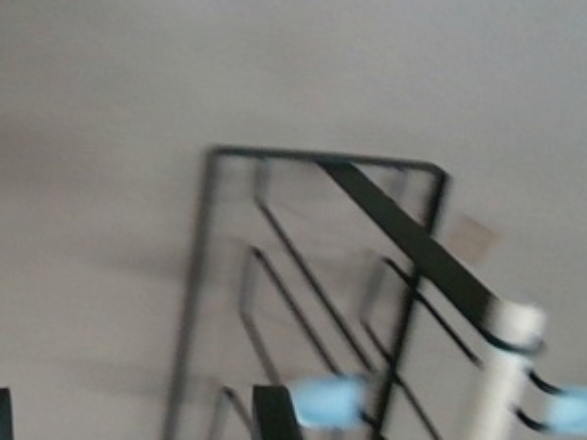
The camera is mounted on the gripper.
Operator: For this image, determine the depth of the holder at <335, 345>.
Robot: 0.469 m
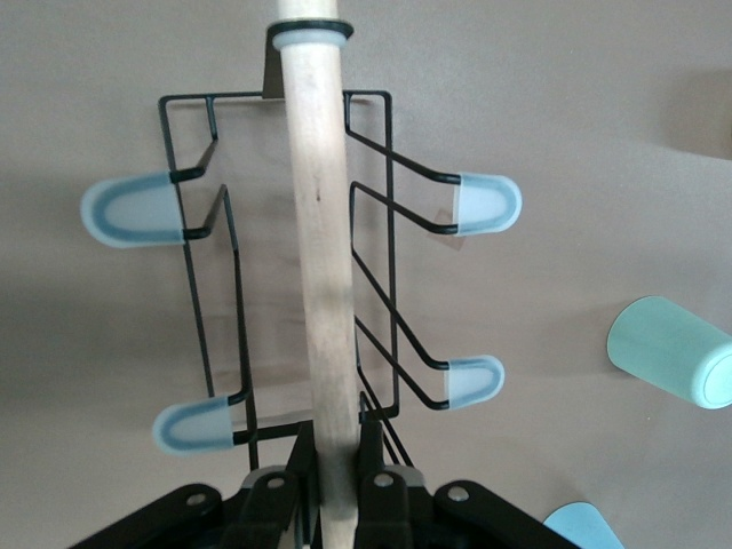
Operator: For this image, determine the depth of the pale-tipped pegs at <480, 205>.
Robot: 0.139 m
